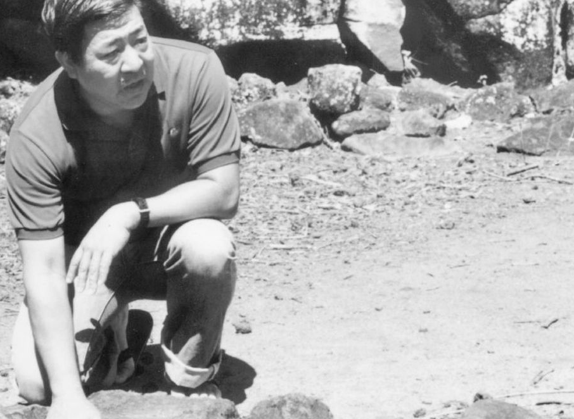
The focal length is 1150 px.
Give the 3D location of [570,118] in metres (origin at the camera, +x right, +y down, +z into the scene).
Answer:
(1.66, -0.53, 6.63)

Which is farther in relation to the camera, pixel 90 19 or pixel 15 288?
pixel 15 288

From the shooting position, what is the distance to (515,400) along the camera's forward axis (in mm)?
3319

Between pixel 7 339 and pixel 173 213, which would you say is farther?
pixel 7 339

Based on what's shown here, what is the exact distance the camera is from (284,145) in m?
6.63

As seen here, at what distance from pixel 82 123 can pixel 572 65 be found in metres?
6.01

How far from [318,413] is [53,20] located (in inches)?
46.9

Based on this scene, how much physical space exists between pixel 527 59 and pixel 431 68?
0.70 m

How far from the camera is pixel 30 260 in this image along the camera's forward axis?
2819 mm

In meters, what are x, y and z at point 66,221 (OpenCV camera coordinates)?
(-0.59, 0.03, 3.13)

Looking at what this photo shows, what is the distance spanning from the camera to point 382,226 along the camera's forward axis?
211 inches

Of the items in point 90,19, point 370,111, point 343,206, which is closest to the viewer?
point 90,19

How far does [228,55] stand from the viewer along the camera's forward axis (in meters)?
7.39

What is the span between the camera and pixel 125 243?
2952 mm

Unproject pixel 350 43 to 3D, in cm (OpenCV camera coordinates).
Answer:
(43, -112, 774)

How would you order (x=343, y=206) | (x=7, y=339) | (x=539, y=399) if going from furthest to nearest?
(x=343, y=206)
(x=7, y=339)
(x=539, y=399)

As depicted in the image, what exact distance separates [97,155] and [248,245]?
7.25 ft

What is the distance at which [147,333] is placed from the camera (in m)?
3.55

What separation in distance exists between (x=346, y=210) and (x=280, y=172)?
746 mm

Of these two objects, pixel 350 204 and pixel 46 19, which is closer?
pixel 46 19

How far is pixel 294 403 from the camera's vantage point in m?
3.00

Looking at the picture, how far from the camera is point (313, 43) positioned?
24.6 feet

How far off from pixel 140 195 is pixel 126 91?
1.23ft
